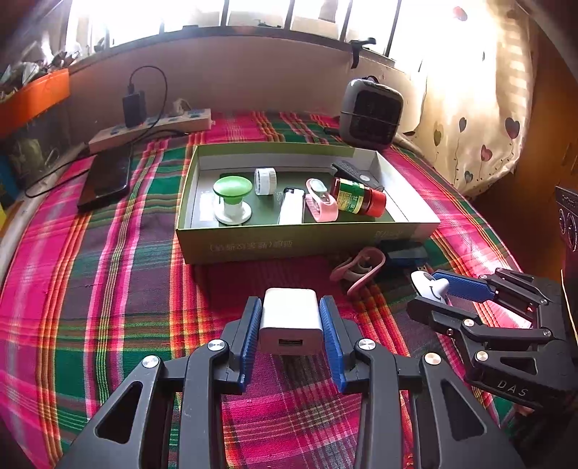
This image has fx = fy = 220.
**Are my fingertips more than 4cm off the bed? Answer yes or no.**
no

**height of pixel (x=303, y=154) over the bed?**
about 2cm

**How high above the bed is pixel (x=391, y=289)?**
about 0cm

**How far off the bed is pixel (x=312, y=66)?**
about 13cm

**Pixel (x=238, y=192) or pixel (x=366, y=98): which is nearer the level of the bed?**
pixel (x=238, y=192)

